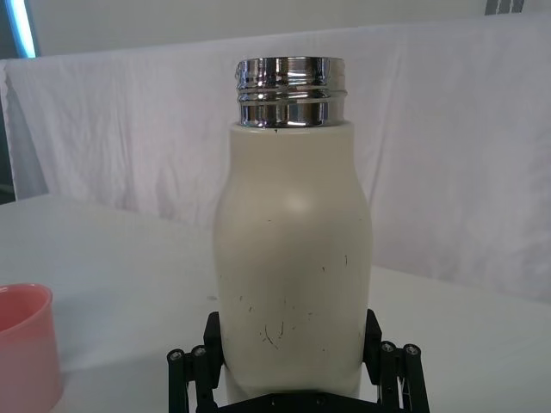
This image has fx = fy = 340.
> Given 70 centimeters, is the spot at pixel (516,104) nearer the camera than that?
yes
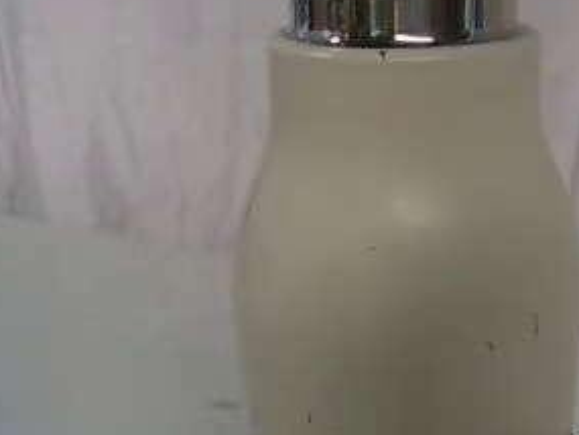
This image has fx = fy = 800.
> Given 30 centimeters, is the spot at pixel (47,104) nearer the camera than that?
no
